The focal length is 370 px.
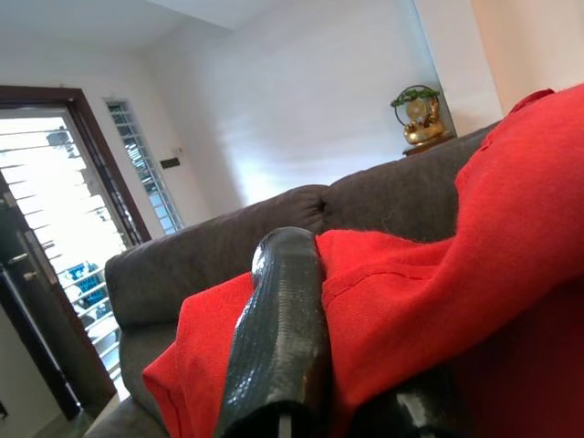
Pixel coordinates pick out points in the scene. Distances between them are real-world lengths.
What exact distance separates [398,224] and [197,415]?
23.78 inches

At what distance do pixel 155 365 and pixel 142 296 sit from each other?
2.953ft

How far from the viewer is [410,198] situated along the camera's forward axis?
2.079 feet

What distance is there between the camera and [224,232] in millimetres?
828

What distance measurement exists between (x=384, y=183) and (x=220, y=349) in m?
0.622

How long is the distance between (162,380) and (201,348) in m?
0.017

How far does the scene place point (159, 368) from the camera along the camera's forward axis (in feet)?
0.301

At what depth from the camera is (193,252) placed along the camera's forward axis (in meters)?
0.850

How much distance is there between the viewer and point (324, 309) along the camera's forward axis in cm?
6.1

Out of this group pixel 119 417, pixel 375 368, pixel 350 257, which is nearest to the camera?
pixel 375 368

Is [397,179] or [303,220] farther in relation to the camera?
[303,220]

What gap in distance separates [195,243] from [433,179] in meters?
0.534

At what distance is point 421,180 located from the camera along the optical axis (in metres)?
0.629

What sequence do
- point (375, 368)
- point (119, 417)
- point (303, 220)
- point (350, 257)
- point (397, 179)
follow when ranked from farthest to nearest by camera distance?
point (119, 417) → point (303, 220) → point (397, 179) → point (350, 257) → point (375, 368)

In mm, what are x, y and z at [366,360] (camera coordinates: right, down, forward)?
(11, 21, 54)

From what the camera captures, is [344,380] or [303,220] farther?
[303,220]

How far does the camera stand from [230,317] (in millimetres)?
90

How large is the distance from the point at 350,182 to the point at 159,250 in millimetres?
499

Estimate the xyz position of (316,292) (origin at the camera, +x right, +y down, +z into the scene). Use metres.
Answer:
(0.004, 0.013, 0.063)

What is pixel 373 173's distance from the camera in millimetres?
699

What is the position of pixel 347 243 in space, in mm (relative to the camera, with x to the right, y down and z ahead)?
(13, 7, 90)

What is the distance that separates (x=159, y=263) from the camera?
888mm

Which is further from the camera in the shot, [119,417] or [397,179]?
[119,417]
